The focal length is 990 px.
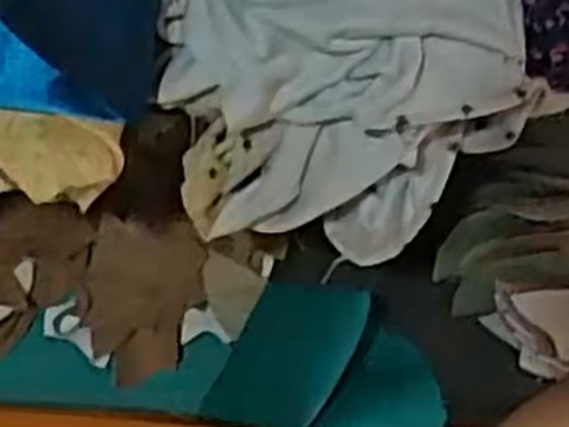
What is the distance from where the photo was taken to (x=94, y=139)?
513mm

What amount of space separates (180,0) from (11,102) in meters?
0.101

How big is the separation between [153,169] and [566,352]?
335 millimetres

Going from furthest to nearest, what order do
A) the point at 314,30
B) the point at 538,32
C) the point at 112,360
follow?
the point at 112,360 > the point at 538,32 > the point at 314,30

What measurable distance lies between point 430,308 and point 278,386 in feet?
0.415

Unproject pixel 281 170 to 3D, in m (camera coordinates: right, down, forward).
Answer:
(-0.002, -0.023, 0.526)

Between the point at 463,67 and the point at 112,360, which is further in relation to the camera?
the point at 112,360

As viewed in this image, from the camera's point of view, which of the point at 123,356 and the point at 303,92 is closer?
the point at 303,92

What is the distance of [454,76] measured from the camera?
476mm

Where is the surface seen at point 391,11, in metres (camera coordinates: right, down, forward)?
(0.050, -0.095, 0.463)

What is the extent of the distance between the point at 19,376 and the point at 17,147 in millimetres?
266

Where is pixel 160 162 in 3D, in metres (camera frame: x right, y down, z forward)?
(-0.097, -0.040, 0.776)

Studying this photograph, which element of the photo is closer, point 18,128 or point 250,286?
point 18,128

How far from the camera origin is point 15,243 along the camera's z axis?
772 millimetres

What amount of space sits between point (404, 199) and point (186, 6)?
160 millimetres

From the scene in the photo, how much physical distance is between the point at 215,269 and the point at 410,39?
0.321 metres

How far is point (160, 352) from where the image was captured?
0.728m

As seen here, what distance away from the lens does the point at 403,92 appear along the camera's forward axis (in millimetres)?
463

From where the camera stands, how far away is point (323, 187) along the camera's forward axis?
52.4 centimetres

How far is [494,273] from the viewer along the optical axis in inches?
28.89

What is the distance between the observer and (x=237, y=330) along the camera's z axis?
72.6 cm

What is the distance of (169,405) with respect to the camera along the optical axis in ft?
2.341

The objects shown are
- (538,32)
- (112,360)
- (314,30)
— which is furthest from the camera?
(112,360)
